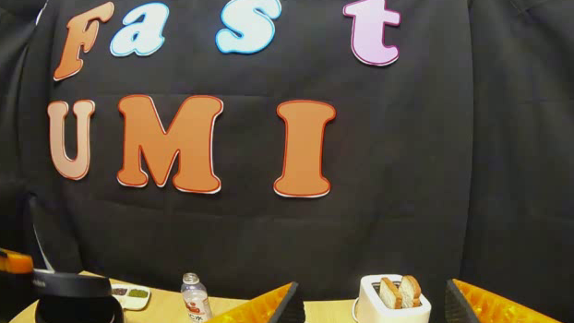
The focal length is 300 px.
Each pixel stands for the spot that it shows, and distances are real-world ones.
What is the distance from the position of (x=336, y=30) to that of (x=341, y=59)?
0.358 ft

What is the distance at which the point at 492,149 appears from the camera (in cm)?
74.7

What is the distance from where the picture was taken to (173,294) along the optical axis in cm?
82.1

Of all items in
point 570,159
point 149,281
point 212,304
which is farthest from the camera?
point 149,281

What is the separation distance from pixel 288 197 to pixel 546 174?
2.391 ft

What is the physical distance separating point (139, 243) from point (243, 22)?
84.7 centimetres

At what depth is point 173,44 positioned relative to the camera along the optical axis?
817 mm

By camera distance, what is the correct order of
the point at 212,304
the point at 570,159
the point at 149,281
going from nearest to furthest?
the point at 570,159
the point at 212,304
the point at 149,281

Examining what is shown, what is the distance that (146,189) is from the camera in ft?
2.795

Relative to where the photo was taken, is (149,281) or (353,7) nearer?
(353,7)

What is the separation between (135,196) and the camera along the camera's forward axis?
2.807 ft

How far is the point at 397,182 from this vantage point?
0.832 m

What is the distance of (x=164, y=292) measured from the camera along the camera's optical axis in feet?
2.743

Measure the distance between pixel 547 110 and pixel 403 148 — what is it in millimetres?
453

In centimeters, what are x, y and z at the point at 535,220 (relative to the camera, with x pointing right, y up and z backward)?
(64.4, -19.1, -56.1)

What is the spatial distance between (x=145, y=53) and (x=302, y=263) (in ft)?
2.930

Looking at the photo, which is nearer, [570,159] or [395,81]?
[570,159]

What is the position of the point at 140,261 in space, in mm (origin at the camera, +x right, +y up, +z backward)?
(-534, -375, -875)

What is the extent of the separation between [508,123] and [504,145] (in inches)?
3.15

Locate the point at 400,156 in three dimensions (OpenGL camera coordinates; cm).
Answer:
(33.3, 1.7, -82.7)

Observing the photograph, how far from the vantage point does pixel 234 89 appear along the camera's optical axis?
0.820 meters

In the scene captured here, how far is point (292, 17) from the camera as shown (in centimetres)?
80.5

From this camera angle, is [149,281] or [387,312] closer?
[387,312]
